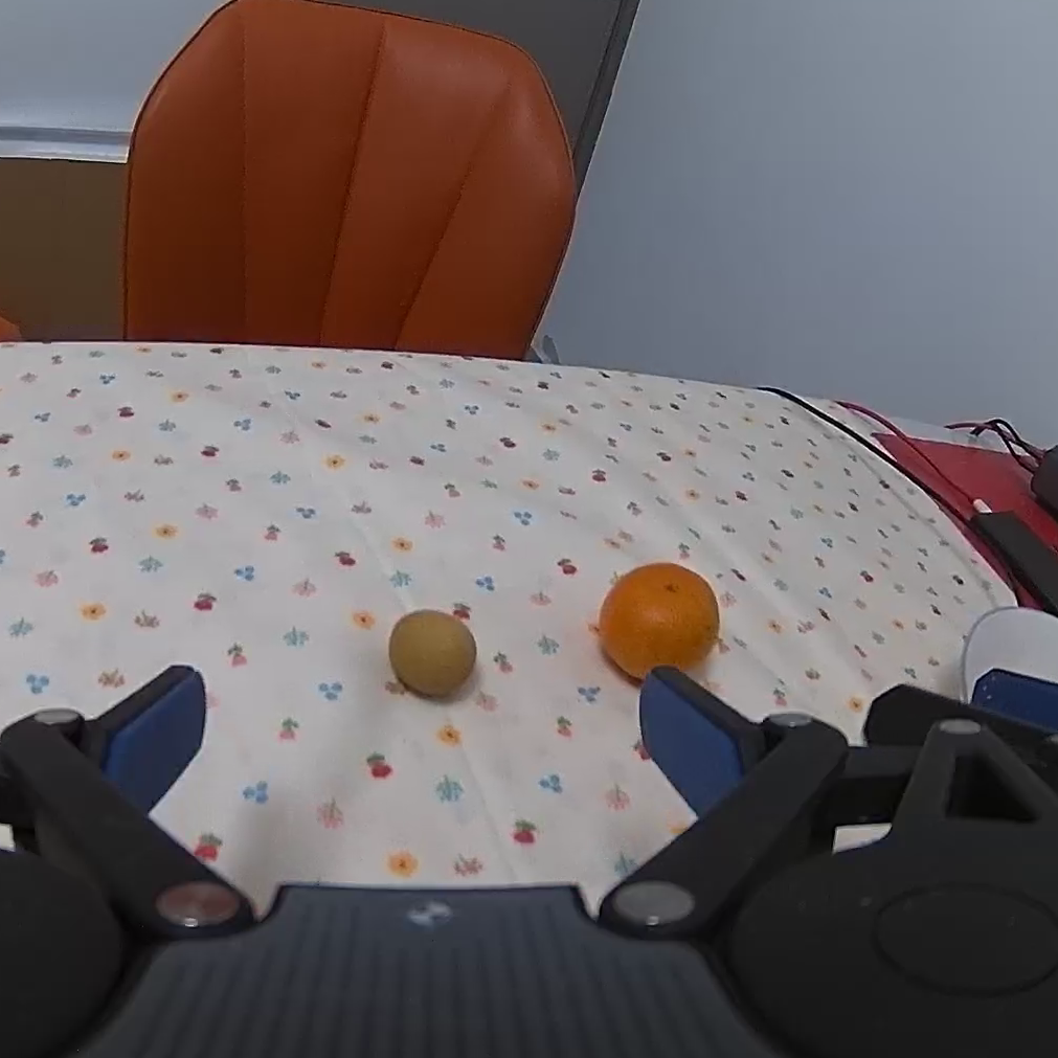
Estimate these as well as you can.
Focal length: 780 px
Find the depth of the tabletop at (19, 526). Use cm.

25.7 cm.

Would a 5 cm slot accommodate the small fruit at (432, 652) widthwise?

Yes.

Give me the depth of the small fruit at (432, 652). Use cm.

23.6 cm.

